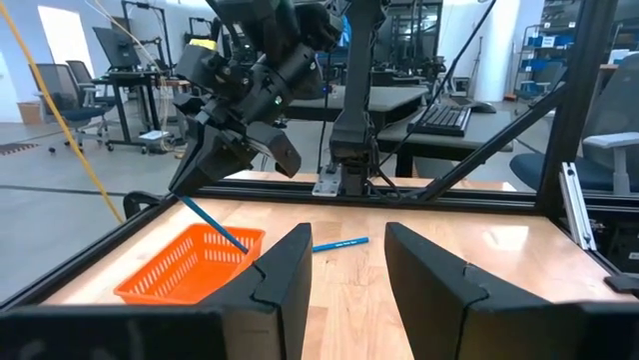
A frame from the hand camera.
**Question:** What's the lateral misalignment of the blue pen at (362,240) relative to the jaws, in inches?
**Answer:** 2.1 right

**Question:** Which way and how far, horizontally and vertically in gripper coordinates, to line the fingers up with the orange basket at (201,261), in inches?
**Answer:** 7.3 left, then 8.2 down

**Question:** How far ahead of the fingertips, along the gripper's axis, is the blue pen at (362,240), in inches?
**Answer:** 14.1

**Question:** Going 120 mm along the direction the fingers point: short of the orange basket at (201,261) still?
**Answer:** Yes

